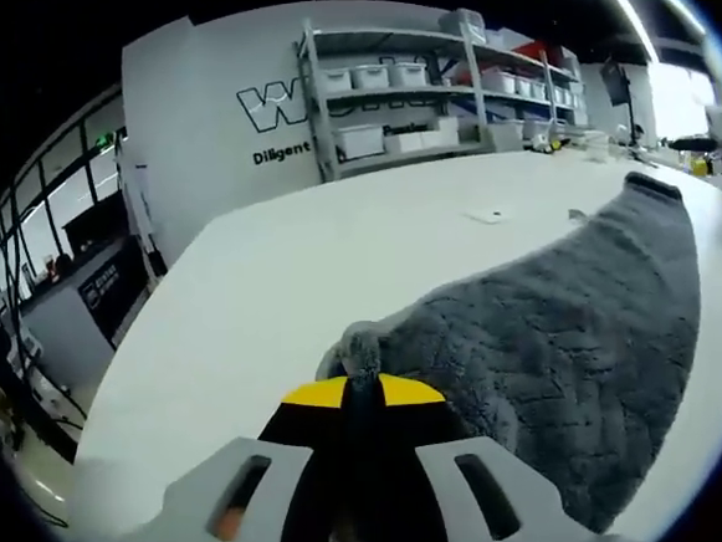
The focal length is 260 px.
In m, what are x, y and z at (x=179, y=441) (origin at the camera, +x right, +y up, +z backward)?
(-0.105, -0.101, -0.101)

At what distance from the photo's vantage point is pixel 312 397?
91 millimetres

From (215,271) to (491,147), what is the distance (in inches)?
98.18

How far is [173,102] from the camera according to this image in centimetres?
152.6

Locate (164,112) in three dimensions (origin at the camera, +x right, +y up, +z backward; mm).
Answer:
(-1743, 1378, -1516)

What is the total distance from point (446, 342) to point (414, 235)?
0.19 metres

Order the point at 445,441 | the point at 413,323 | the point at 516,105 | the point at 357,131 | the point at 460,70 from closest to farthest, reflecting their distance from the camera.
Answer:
the point at 445,441
the point at 413,323
the point at 357,131
the point at 460,70
the point at 516,105

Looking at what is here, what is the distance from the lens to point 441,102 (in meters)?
2.45

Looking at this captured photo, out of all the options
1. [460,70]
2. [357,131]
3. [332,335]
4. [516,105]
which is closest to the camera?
[332,335]

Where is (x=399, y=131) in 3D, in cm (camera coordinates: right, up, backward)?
(40.5, 146.0, -246.7)

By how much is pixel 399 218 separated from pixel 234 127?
229.1 centimetres

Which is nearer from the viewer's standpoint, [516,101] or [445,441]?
[445,441]

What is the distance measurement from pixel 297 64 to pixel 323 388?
272.7 cm

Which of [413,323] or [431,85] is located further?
[431,85]

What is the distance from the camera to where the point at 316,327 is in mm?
184

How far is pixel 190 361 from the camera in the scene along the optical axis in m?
0.17

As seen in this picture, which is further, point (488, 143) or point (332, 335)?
point (488, 143)

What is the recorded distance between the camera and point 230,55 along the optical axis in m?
1.59

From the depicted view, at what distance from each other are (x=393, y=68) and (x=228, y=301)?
235.7 centimetres

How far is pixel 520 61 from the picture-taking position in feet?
6.71

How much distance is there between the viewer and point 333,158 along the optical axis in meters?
1.79

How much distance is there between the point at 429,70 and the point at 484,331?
3236 millimetres

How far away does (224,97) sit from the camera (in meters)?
1.75
